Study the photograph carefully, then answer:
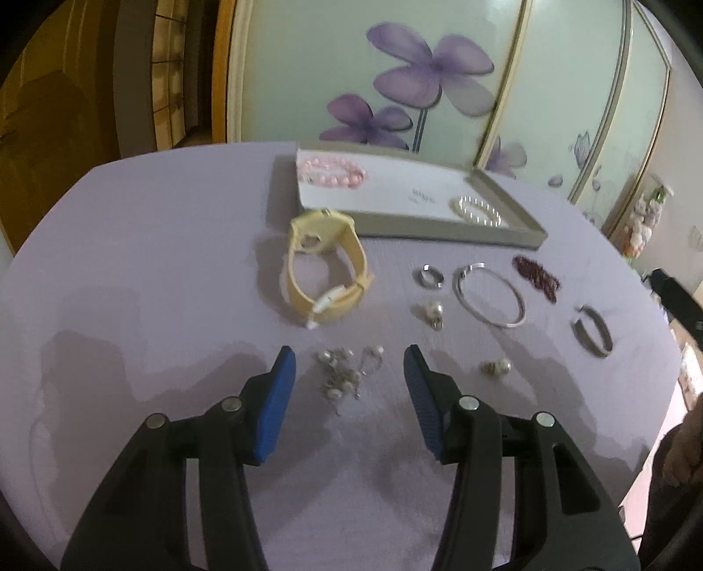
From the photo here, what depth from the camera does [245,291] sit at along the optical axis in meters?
0.171

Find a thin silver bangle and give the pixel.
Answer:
[490, 297]

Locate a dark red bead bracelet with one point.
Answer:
(536, 279)

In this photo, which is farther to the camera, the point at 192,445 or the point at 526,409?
the point at 526,409

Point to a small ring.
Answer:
(429,277)

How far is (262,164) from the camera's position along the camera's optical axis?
31.6 centimetres

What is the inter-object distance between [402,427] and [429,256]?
0.491 feet

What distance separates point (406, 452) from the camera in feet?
0.381

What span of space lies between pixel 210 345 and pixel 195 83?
3666mm

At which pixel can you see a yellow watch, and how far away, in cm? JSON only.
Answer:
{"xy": [325, 268], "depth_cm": 19.8}

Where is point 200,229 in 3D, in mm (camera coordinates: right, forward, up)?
(-132, 209, 51)

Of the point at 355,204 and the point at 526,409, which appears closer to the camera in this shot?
the point at 526,409

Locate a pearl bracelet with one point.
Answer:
(477, 210)

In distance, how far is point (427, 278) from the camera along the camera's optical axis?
208mm

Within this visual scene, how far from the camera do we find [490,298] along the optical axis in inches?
8.12

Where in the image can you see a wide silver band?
(592, 332)

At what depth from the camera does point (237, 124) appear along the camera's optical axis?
590 millimetres

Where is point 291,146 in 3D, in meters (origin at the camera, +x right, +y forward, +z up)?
(-0.093, 0.378, 0.219)

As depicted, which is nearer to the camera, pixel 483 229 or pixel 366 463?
pixel 366 463

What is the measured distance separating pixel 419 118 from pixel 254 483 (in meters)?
0.890

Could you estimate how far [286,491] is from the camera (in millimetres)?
94

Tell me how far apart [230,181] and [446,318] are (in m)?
0.268

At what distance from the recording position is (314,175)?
0.945 ft
